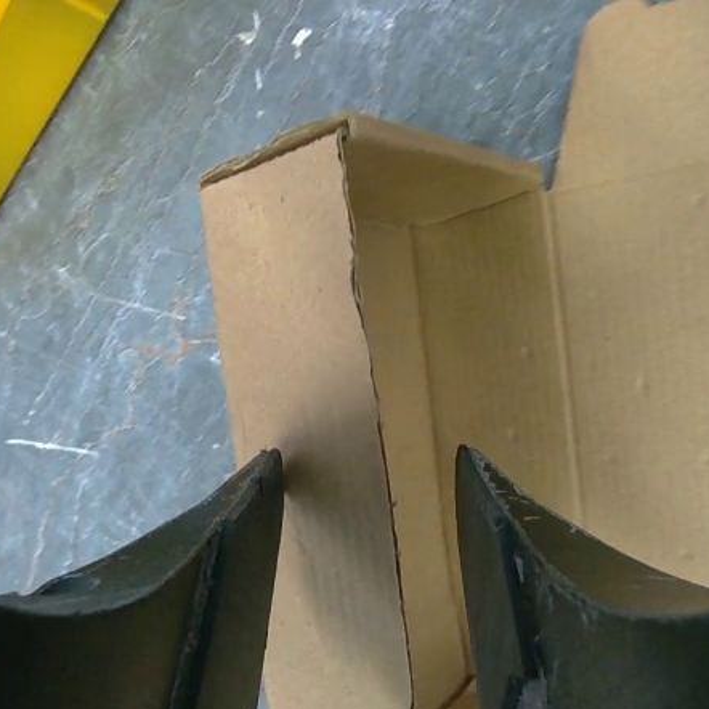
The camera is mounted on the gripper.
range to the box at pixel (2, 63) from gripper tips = 9.3in
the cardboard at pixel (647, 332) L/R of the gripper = right
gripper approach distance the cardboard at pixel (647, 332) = 2.2in
